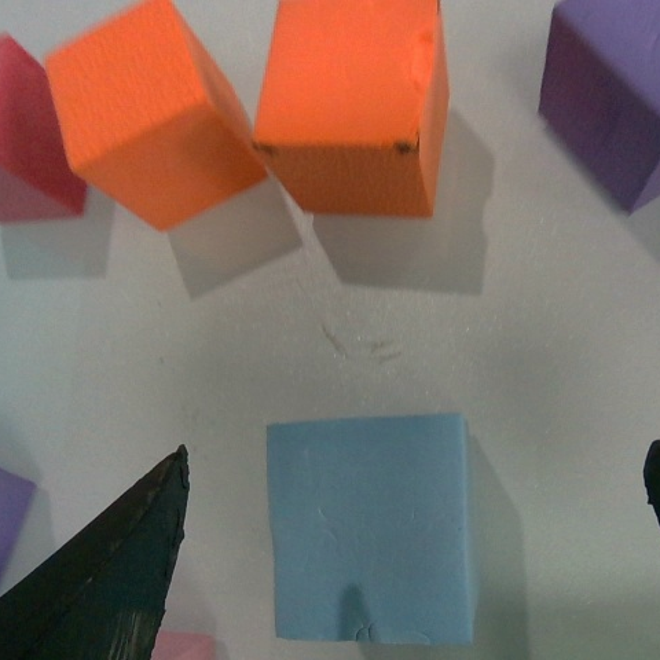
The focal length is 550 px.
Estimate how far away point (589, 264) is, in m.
0.219
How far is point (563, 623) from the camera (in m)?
0.196
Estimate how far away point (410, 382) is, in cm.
22.7
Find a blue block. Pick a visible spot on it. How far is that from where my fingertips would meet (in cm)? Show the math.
Where the fingertips would meet: pixel (391, 459), depth ~ 10.0 cm
Blue block: pixel (371, 530), depth ~ 15.3 cm
Ahead = object depth - fingertip depth = 15.3 - 10.0 = 5.3 cm
Right of the fingertips ~ -0.1 cm
Down from the fingertips ~ 3.2 cm
Straight-line distance = sqrt(ahead**2 + right**2 + down**2) = sqrt(5.3**2 + (-0.1)**2 + 3.2**2) = 6.2 cm
